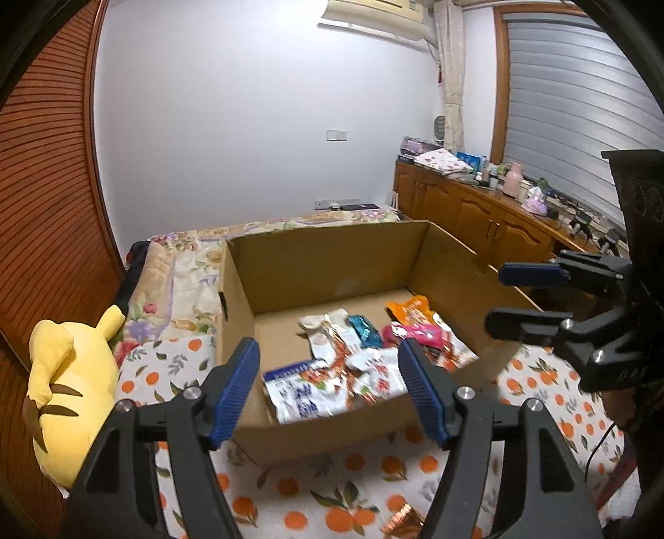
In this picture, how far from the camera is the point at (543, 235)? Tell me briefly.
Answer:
Somewhere near 96.5 cm.
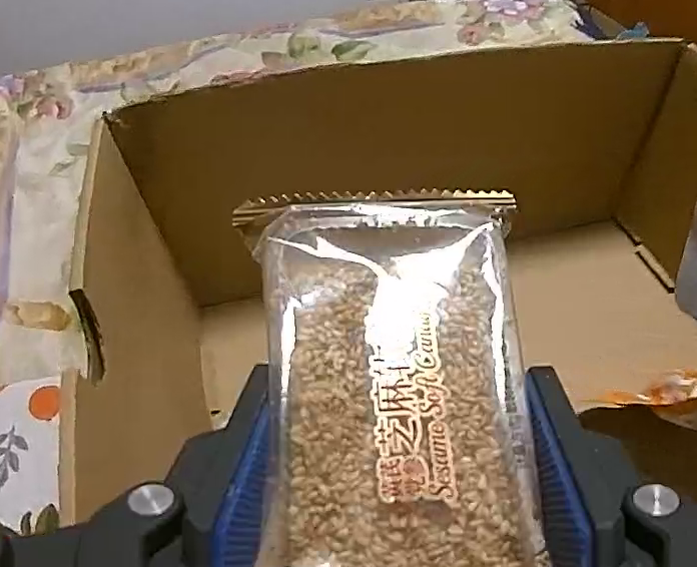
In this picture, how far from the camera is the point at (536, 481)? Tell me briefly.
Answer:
Somewhere near 10.0 cm.
